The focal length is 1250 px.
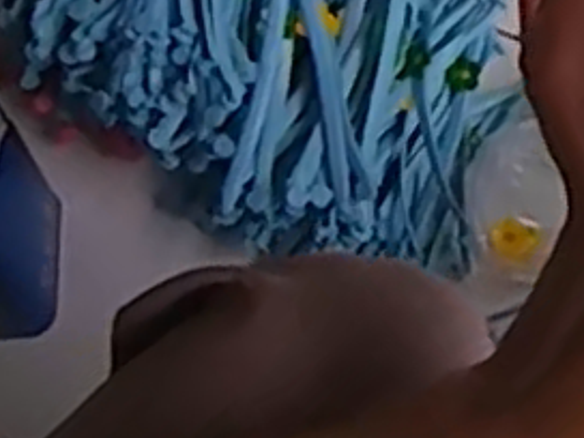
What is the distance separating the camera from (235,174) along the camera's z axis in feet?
2.43

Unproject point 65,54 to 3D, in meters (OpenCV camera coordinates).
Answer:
(-0.133, -0.097, 0.737)

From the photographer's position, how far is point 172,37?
2.396 ft

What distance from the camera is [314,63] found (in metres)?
0.76

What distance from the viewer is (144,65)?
29.02 inches

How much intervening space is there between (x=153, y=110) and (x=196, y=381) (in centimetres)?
40.0

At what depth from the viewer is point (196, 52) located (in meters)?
0.74

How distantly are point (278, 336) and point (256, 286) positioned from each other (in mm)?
25

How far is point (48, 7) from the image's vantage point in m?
0.72

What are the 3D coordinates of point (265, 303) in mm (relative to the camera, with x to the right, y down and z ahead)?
(-8, 25, 374)

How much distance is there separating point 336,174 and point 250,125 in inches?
2.34

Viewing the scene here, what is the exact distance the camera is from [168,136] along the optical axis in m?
0.76

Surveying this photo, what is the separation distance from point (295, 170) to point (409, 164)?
0.269 feet

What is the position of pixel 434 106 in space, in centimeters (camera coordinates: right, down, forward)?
(9.0, -7.1, 78.2)

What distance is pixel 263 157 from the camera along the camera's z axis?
2.469ft

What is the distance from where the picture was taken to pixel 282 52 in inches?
29.67

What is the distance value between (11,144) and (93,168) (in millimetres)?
124
